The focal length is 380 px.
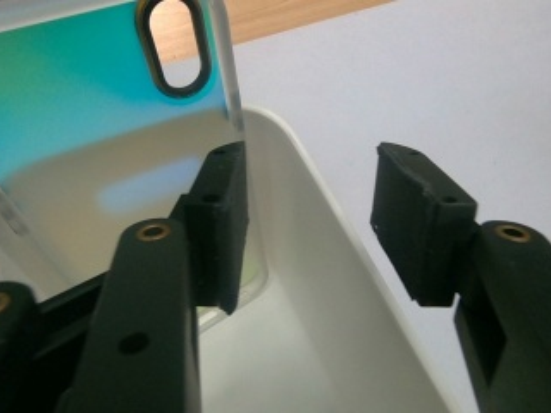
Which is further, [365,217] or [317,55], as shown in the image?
[317,55]

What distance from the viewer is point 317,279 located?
0.511 ft

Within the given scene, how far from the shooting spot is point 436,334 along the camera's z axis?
7.94 inches

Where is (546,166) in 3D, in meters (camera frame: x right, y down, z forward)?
(0.198, -0.030, 0.265)

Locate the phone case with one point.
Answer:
[85,129]

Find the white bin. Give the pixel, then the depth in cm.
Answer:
(336,284), 13.8 cm

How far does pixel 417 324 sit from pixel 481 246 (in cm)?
14.4

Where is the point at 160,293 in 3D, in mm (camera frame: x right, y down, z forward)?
(-19, 15, 63)

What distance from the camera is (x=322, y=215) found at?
127 mm

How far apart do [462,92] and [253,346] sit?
9.58 inches

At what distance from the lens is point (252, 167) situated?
0.487 ft

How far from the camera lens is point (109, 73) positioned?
0.10 m

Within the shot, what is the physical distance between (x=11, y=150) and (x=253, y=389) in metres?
0.14

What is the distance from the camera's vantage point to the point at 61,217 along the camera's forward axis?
0.12 metres

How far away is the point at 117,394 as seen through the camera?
0.156ft

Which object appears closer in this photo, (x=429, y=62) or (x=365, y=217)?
(x=365, y=217)

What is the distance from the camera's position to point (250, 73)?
26.2cm

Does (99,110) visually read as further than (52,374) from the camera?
Yes

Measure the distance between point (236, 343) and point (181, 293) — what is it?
131 mm
